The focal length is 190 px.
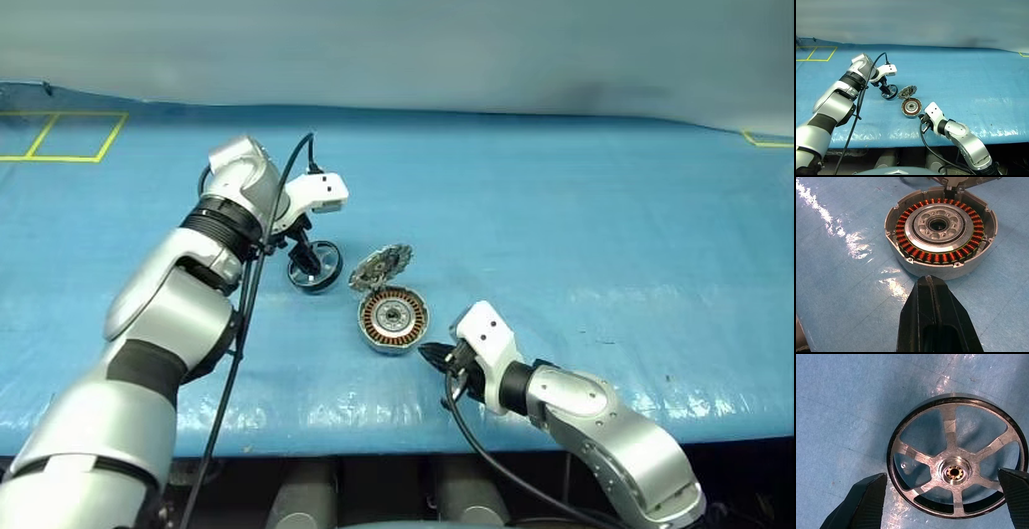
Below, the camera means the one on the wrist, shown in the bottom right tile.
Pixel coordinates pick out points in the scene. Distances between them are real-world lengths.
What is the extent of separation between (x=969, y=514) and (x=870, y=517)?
0.070 m

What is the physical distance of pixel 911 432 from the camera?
0.416 feet

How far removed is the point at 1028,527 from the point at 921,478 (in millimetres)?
76

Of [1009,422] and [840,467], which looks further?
[840,467]

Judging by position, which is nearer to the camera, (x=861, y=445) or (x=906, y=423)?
(x=906, y=423)

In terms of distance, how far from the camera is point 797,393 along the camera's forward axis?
0.125m

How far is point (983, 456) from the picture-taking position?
10.6 centimetres

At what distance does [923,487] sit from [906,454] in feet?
0.083

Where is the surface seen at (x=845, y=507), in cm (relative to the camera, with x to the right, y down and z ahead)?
(-2.5, 2.4, 6.8)

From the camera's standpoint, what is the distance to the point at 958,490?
115 millimetres

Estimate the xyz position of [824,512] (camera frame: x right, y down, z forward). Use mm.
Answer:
(-69, 56, 144)

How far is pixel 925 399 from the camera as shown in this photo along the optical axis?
121 mm

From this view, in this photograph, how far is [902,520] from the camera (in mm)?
145

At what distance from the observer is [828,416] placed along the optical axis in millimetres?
127

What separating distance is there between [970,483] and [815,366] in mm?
122

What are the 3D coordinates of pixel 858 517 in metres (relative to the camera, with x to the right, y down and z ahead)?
(-0.020, 0.028, 0.067)

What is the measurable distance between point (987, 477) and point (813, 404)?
13.1 cm

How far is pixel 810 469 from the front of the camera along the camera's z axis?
0.137 meters

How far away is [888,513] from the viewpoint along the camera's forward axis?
14.4 centimetres

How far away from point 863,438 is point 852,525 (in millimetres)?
75

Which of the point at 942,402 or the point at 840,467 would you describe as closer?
the point at 942,402
